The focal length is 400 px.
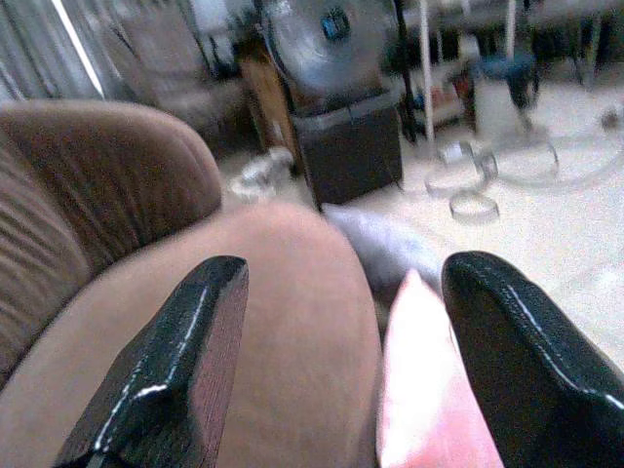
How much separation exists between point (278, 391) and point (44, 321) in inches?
17.63

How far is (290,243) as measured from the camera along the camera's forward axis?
66.1cm

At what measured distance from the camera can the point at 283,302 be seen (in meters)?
0.526

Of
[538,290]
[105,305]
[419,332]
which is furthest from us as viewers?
[105,305]

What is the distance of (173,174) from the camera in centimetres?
79.9

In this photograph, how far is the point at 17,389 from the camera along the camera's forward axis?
0.522 meters

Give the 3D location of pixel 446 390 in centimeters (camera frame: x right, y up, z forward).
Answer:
(14.7, -17.4, 43.8)

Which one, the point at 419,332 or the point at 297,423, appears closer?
the point at 297,423

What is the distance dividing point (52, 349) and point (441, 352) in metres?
0.535

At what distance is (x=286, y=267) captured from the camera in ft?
1.953

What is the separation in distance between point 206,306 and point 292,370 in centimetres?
39.4

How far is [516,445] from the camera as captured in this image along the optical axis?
7.1cm

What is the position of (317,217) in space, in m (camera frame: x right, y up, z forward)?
(0.009, 0.030, 0.768)

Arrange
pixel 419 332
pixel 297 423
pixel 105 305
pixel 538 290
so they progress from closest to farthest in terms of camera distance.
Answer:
pixel 538 290, pixel 297 423, pixel 419 332, pixel 105 305

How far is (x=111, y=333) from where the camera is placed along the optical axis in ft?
1.822

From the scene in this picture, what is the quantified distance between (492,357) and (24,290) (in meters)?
0.727

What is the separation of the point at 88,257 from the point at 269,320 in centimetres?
44.2

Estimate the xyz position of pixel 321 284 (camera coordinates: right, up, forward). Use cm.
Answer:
(1.2, -7.2, 56.1)

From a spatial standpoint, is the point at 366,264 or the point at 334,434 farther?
the point at 366,264

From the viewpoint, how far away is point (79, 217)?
2.392 ft

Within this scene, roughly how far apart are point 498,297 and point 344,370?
40.3 cm

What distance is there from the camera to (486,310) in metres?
0.080

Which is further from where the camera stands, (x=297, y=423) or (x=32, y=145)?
(x=32, y=145)
